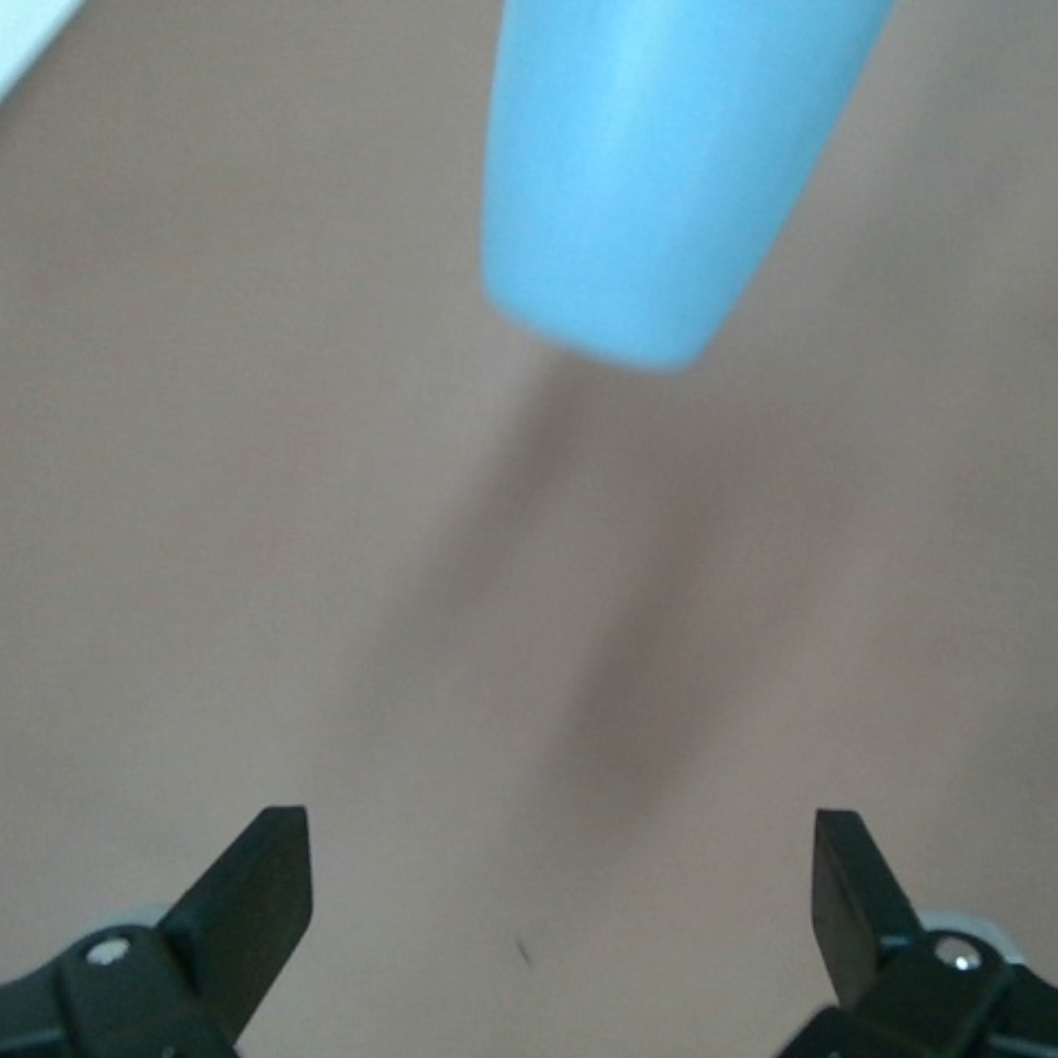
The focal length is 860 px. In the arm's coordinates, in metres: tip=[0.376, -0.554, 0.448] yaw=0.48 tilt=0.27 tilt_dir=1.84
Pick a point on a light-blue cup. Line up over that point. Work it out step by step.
Light-blue cup: pixel (660, 126)
Where the gripper would land: (569, 735)
Error right in the image ~ 0.034 m
Error up in the image ~ 0.220 m
Image right, in the arm's axes = (cos(yaw), sin(yaw)) = (cos(0.48), sin(0.48)) = (0.887, 0.462)
Image up, in the arm's axes = (-sin(yaw), cos(yaw)) = (-0.462, 0.887)
Move = error right * image right + error up * image up = 0.034 * (0.887, 0.462) + 0.220 * (-0.462, 0.887) = (-0.071, 0.211) m
Goal = tip + move = (0.376, -0.554) + (-0.071, 0.211) = (0.305, -0.343) m
Length of the move = sqrt((-0.071)**2 + 0.211**2) = 0.223 m
Lined up to begin with (within 0.02 m)? 0.223 >= 0.02, so no
